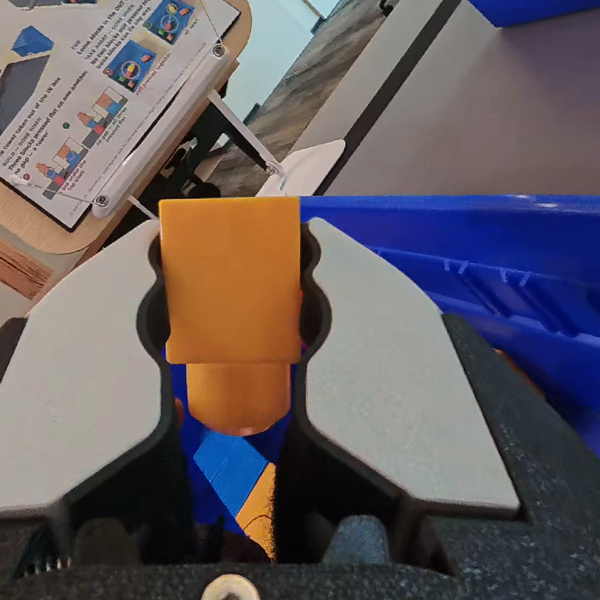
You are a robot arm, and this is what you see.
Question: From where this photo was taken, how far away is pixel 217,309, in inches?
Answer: 4.5

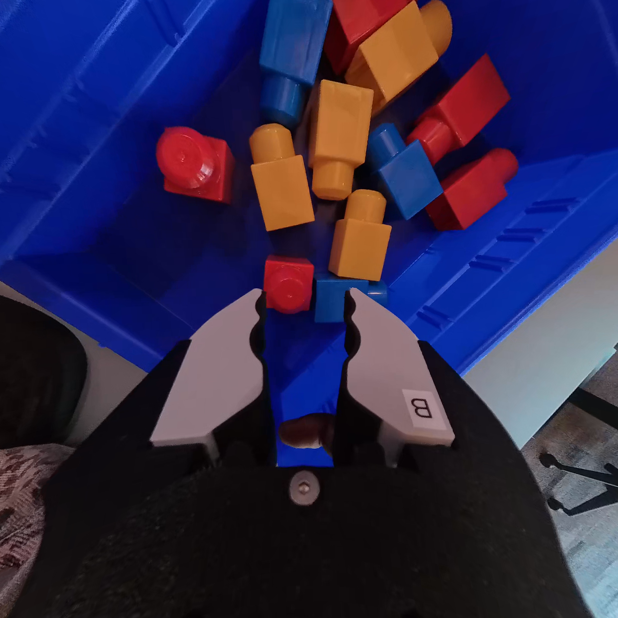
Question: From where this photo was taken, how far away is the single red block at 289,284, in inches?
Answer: 5.9

